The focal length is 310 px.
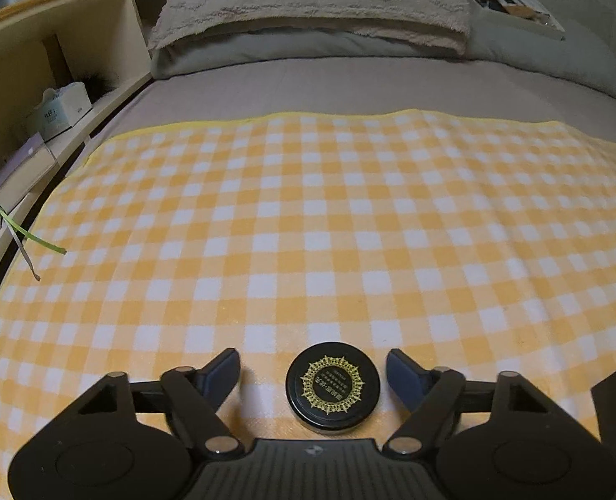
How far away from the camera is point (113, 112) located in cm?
47.7

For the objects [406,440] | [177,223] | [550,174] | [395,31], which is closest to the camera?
[406,440]

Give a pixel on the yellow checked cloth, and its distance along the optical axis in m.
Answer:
(314, 227), 0.243 m

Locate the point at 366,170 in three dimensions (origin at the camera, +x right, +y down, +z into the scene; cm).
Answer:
(5.6, -7.8, 29.4)

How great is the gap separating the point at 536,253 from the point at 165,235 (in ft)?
1.025

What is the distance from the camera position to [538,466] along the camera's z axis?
0.038 m

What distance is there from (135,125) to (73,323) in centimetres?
35.5

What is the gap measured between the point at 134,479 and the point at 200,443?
2.0cm

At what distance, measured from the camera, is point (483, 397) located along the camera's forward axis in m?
0.084

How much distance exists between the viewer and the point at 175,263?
0.222 m

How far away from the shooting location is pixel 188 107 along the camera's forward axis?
436 millimetres

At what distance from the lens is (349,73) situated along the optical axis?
1.681 ft

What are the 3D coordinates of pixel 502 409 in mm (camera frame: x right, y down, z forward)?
(54, 42, 65)

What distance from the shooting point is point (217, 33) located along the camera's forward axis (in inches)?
20.77

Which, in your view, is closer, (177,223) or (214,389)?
(214,389)

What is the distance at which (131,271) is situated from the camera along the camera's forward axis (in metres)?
0.217

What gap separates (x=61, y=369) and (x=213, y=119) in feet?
1.166

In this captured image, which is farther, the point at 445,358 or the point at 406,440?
the point at 445,358
